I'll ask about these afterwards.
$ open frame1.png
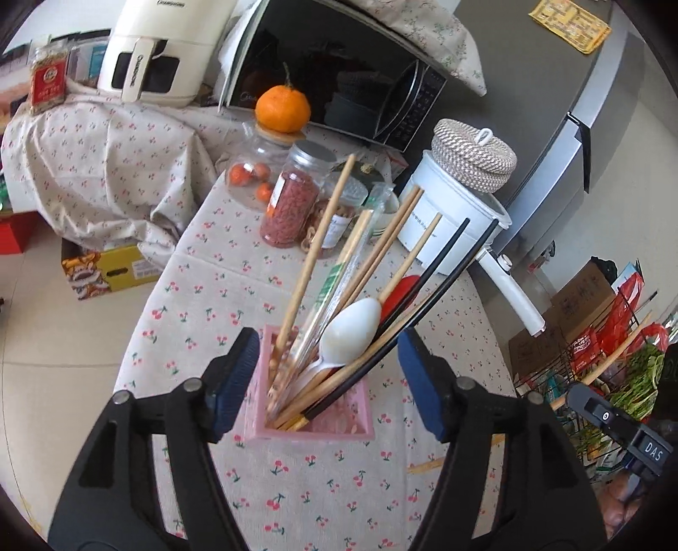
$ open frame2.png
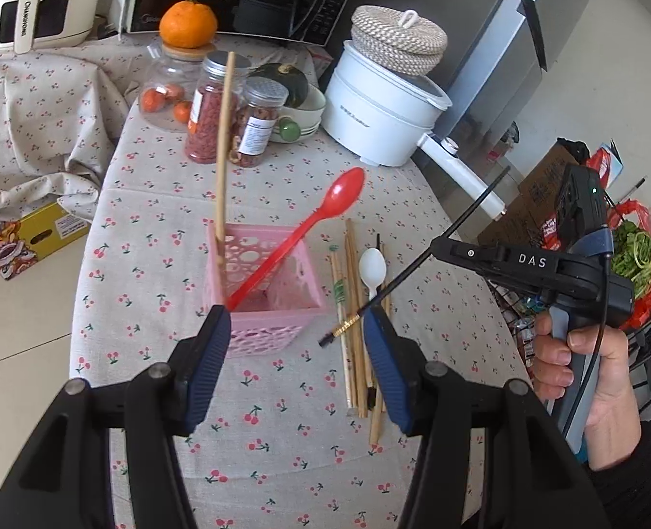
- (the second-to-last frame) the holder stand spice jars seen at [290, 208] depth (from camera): 32.2 cm
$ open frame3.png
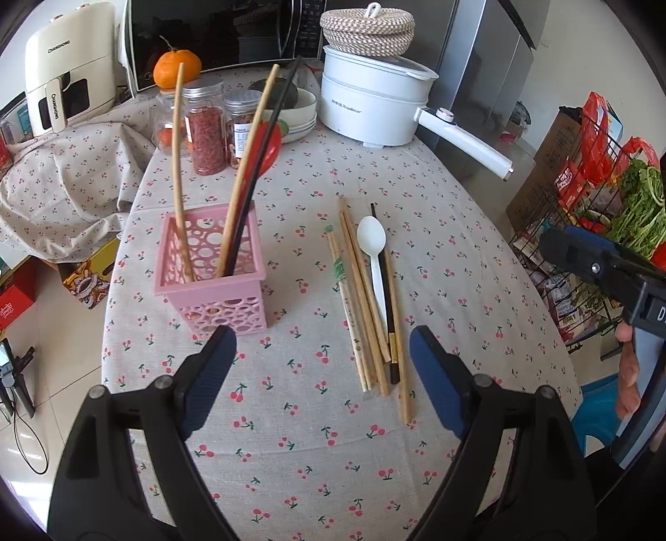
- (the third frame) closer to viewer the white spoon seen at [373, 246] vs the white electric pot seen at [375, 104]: The white spoon
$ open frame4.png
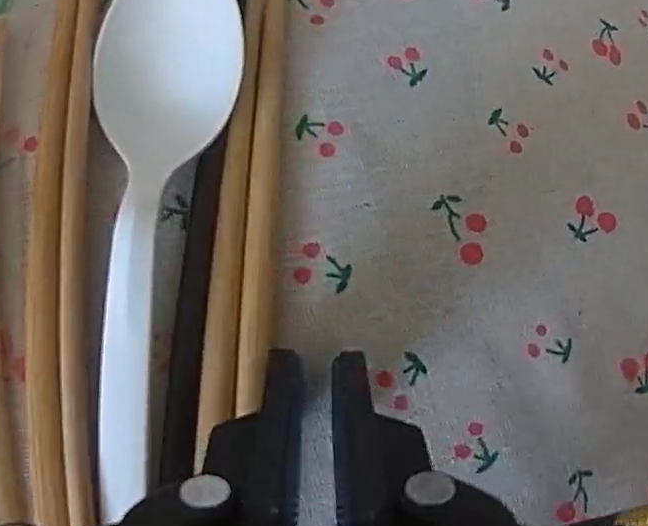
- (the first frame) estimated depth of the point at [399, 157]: 73.5 cm
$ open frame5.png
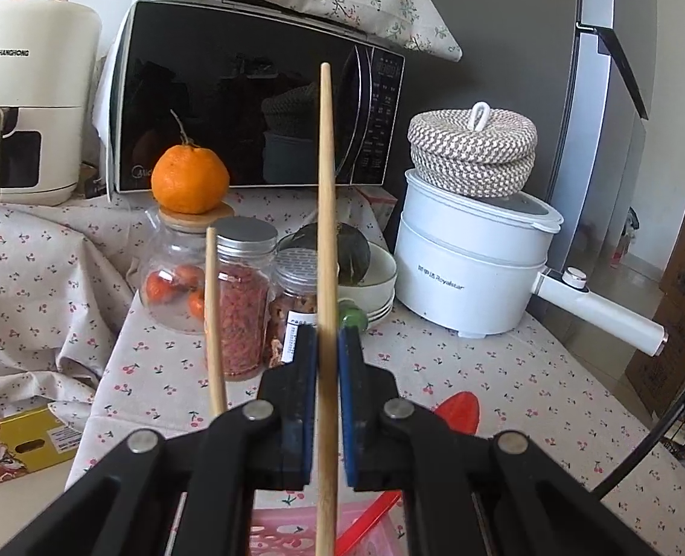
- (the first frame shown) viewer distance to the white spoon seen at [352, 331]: 15.8 cm
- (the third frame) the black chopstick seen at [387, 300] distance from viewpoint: 26.8 cm
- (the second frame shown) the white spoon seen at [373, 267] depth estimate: 37.1 cm
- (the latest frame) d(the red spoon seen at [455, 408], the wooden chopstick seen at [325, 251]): 8.4 cm
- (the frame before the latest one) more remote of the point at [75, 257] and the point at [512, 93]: The point at [512, 93]
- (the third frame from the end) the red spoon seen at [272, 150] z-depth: 17.8 cm
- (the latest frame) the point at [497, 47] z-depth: 57.2 cm
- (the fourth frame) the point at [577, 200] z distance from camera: 15.8 cm
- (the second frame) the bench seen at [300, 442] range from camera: 23.1 cm
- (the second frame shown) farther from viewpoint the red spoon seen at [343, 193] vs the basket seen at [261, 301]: The basket
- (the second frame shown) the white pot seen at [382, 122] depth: 45.8 cm
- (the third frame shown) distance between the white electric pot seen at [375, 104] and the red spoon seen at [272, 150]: 31.0 cm
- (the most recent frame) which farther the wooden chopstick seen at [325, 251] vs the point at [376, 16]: The point at [376, 16]
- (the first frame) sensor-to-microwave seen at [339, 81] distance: 41.2 cm
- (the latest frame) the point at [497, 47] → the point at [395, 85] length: 24.2 cm
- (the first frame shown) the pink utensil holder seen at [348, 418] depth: 16.4 cm
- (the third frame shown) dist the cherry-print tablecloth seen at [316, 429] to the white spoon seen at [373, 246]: 21.1 cm
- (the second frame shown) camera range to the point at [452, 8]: 45.7 cm
